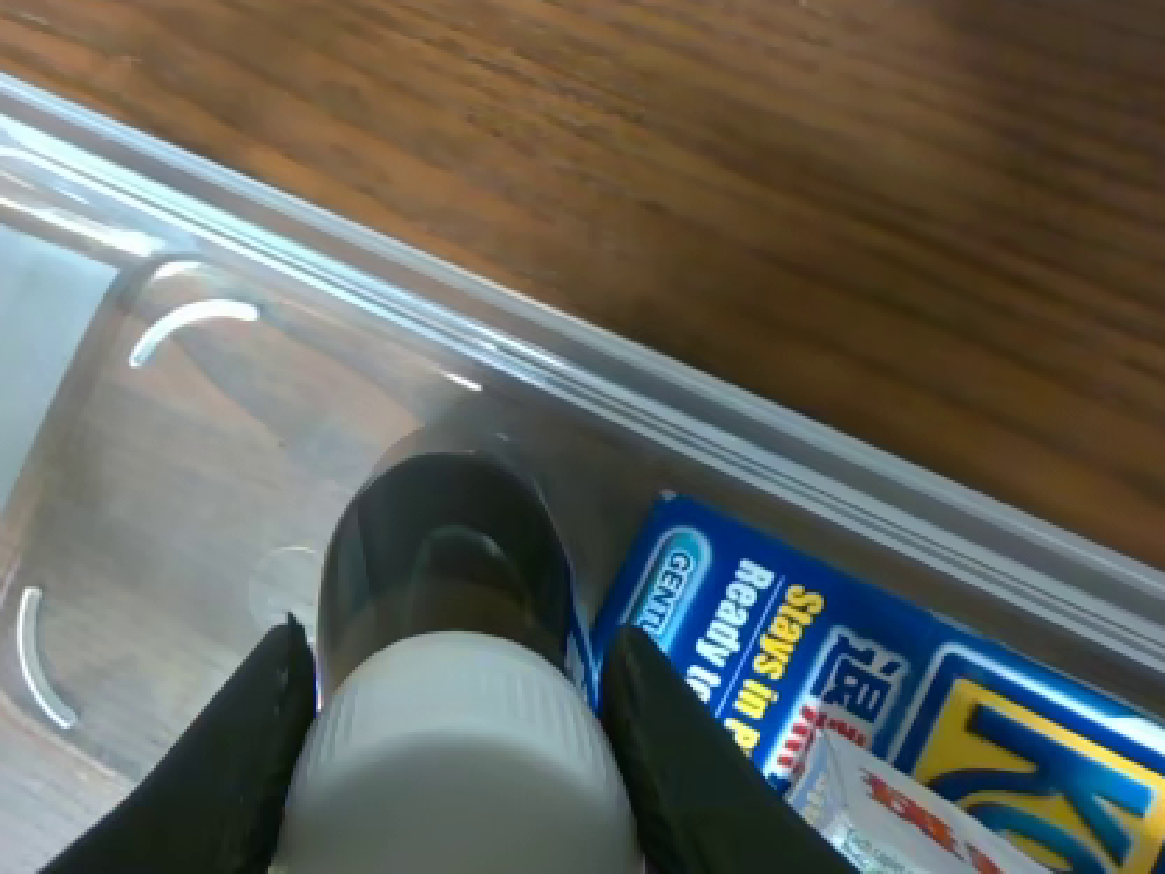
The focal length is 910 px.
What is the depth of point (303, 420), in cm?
19.5
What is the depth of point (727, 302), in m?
0.181
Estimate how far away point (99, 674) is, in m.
0.197
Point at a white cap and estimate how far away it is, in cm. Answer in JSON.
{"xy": [459, 780], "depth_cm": 7.0}
